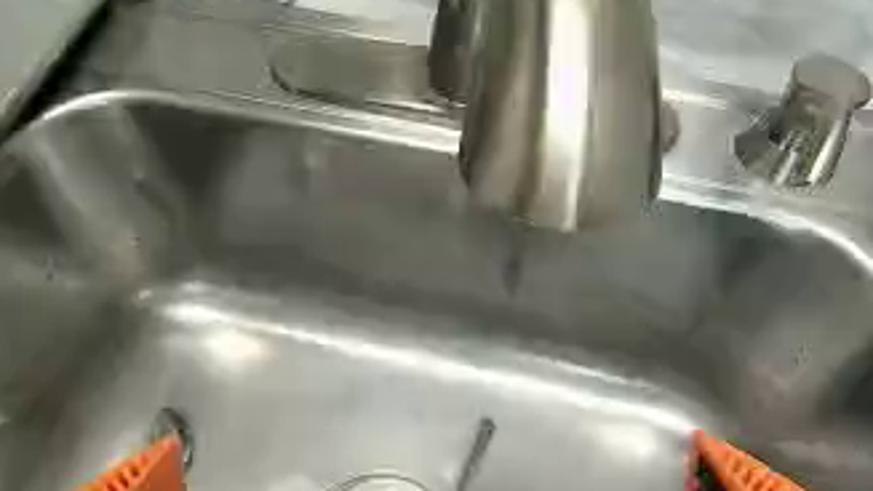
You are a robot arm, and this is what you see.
Operator: Using a heat-style depth colormap where near is light and far is dark, would the soap pump at (x=807, y=121) or the faucet at (x=564, y=41) be the lighter patch? Choose the soap pump at (x=807, y=121) or the faucet at (x=564, y=41).
[A] the soap pump
[B] the faucet
Robot: B
Operator: Using a heat-style depth colormap where near is light and far is dark, would the soap pump at (x=807, y=121) or the faucet at (x=564, y=41) be the darker patch? Choose the faucet at (x=564, y=41) or the soap pump at (x=807, y=121).
[A] the soap pump
[B] the faucet
Robot: A
Operator: If an outpainting tool extended the scene outward past the soap pump at (x=807, y=121), away from the faucet at (x=564, y=41), which border would grow, right or left?
[A] left
[B] right
Robot: B
Operator: Of the faucet at (x=564, y=41) or the soap pump at (x=807, y=121), which one would someone be wrong to call the one on the left in this photo?
[A] the soap pump
[B] the faucet
Robot: A
